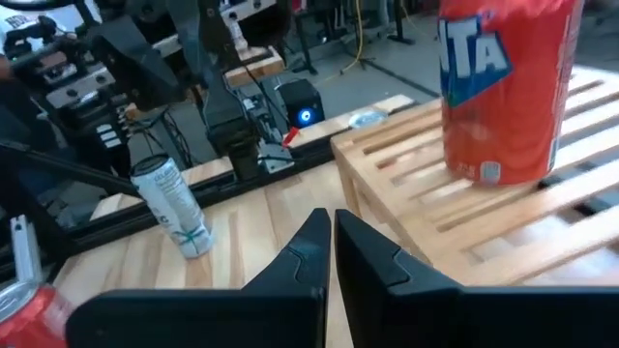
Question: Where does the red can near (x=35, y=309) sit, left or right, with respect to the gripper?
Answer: Left.

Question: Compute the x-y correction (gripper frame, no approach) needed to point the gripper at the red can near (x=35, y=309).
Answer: 0.278m to the left / 0.179m down.

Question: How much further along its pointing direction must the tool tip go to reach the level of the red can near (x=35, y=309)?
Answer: About 0.141m.

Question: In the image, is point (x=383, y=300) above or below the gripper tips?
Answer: Below.

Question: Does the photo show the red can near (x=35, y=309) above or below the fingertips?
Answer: Below.

